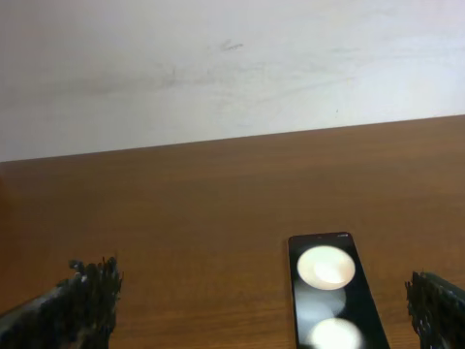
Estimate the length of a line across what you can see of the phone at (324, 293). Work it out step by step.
Actual span ≈ 7.0 cm
Edges: (293, 296), (369, 289)
Span in the image = sqrt((369 - 293)^2 + (296 - 289)^2) = 76 px
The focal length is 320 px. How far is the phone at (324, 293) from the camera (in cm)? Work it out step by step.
Distance from the camera = focal length * actual span / span in the image = 320 * 7.0 / 76 = 29.5 cm
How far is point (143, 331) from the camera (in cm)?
27.6
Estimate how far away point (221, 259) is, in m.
0.344
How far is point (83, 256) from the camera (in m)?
0.370
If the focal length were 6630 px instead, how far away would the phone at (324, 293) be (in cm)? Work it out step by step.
Distance from the camera = focal length * actual span / span in the image = 6630 * 7.0 / 76 = 610.7 cm
